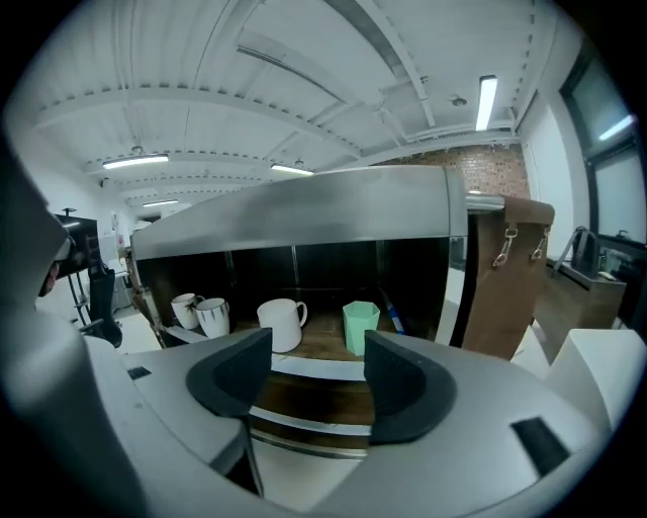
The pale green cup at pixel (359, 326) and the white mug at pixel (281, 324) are 0.5 ft apart.
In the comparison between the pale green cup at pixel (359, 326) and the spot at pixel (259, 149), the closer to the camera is the pale green cup at pixel (359, 326).
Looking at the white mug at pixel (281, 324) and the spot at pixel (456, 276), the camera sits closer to the spot at pixel (456, 276).
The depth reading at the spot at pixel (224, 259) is 2.3 ft.
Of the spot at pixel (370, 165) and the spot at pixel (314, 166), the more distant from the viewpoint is the spot at pixel (314, 166).
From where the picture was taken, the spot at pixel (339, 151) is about 10.4 ft away.
